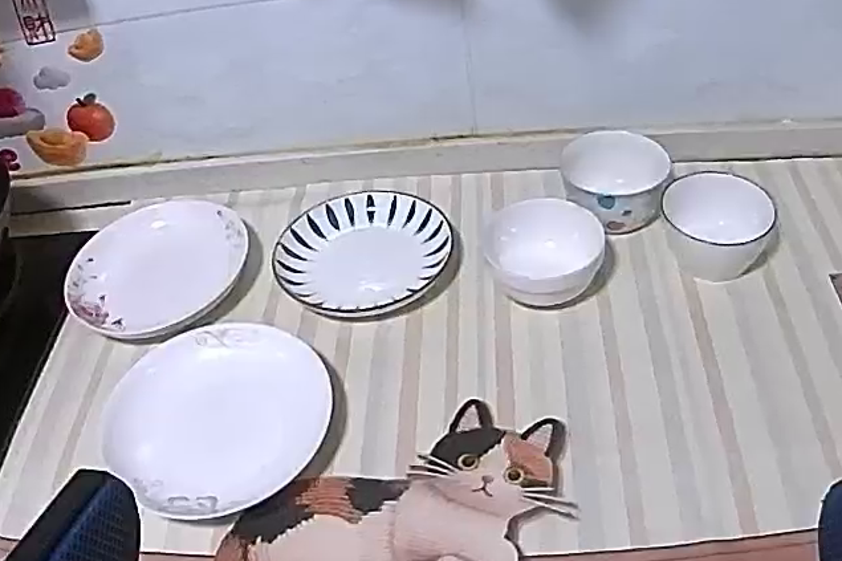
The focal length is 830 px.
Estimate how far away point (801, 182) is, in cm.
92.8
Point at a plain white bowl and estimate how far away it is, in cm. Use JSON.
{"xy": [546, 247], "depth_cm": 83.1}
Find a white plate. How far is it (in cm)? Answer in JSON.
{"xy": [215, 421], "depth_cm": 71.4}
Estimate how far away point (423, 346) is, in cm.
77.2
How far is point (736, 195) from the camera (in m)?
0.84
